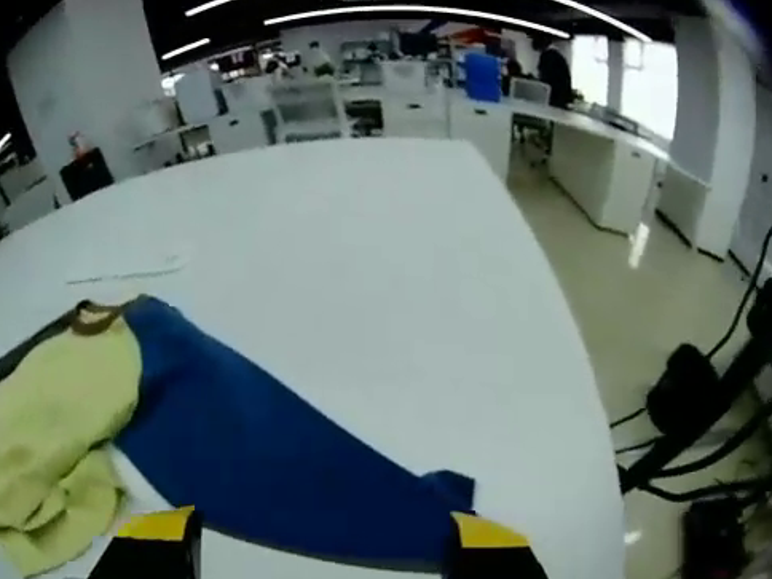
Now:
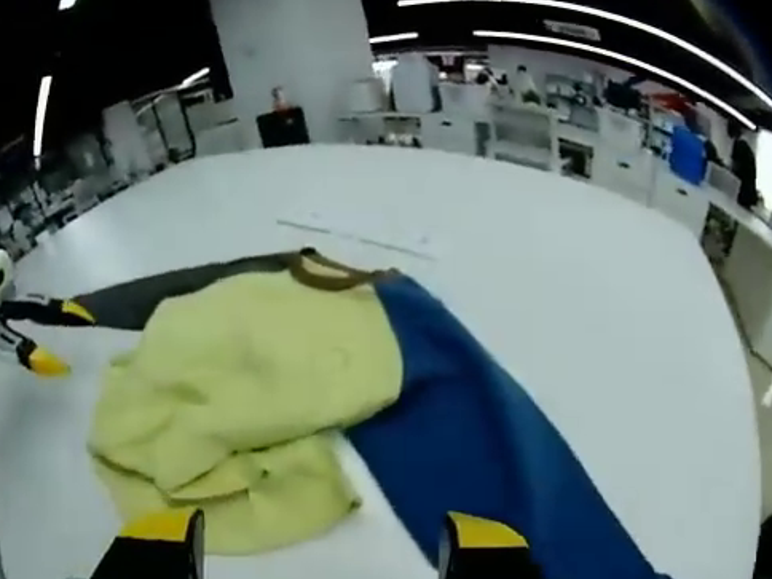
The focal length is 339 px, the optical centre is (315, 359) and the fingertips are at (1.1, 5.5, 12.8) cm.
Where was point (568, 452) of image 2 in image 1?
[294, 396]
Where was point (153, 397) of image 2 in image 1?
[0, 468]
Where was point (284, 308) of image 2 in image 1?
[67, 361]
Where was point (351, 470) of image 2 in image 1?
[120, 469]
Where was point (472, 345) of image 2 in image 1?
[199, 337]
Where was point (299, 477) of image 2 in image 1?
[92, 487]
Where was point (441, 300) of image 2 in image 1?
[175, 308]
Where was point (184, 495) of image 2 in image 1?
[30, 526]
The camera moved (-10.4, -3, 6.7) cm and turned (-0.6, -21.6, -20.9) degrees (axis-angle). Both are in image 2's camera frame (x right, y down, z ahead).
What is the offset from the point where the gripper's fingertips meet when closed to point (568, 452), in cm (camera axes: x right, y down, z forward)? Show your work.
Same point in image 1: (294, 396)
Lens distortion: too large to triangulate
Depth: about 17.4 cm
Right of the camera: about 16.9 cm
Down from the camera: about 6.2 cm
Offset = (right, down, depth) - fingertips = (16.9, 6.2, 17.4) - (1.1, 5.5, 12.8) = (15.8, 0.7, 4.6) cm
Between the fingers? no
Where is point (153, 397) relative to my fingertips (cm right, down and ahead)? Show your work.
Same point in image 1: (0, 468)
Lens distortion: too large to triangulate
Depth: about 27.6 cm
Right of the camera: about -14.4 cm
Down from the camera: about 3.4 cm
Offset = (right, down, depth) - fingertips = (-14.4, 3.4, 27.6) - (1.1, 5.5, 12.8) = (-15.5, -2.1, 14.8) cm
Between the fingers? no
